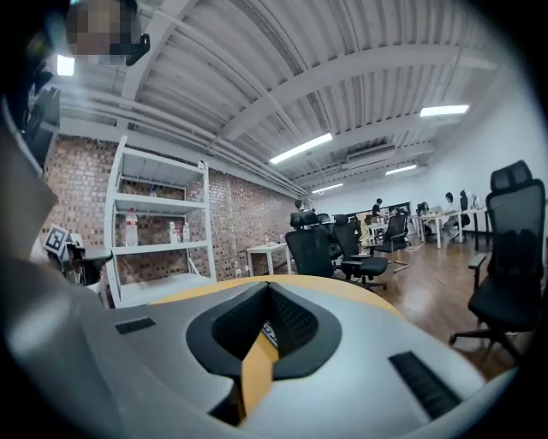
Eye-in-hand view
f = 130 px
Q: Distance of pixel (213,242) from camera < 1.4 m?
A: Nope.
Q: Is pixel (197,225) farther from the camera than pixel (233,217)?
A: Nope.
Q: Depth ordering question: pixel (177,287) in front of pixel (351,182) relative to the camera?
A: Yep.
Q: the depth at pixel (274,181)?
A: 3.53 m.
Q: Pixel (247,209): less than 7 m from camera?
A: Yep.
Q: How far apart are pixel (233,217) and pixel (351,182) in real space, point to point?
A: 3.99 m.
